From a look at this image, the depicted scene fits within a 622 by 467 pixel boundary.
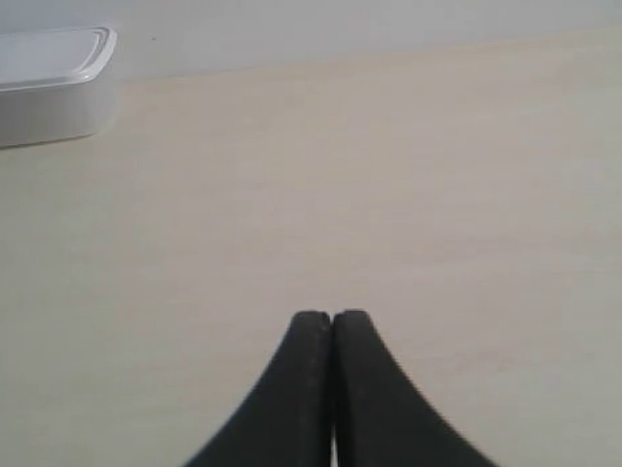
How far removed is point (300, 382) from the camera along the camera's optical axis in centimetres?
9.2

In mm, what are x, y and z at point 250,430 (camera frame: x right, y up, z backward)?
(-7, -23, -80)

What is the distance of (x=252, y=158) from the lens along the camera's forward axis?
54.1cm

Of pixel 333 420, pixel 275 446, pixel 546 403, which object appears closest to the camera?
pixel 275 446

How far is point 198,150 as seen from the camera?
563 millimetres

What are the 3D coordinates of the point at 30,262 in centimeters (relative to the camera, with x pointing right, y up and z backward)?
(-19.1, -1.9, -45.8)

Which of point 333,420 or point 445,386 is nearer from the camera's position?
point 333,420

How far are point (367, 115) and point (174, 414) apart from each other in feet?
1.091

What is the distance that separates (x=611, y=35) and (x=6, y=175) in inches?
23.86

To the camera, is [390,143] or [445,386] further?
[390,143]

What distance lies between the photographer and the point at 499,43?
687 mm

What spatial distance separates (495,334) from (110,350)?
21.5 cm

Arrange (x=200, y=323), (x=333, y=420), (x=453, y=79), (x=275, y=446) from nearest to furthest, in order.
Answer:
(x=275, y=446) < (x=333, y=420) < (x=200, y=323) < (x=453, y=79)

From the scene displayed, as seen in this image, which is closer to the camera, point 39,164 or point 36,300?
point 36,300

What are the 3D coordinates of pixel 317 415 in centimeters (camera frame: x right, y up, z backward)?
(0.1, -2.3, -8.5)

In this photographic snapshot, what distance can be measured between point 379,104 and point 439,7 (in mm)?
158

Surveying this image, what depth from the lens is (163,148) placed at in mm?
571

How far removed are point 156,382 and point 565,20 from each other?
0.574 metres

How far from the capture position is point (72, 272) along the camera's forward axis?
44.4 cm

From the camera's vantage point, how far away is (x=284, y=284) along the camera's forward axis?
41.3cm

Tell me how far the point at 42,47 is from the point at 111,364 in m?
0.392

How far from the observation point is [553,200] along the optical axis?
455 mm

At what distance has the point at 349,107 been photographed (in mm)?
600
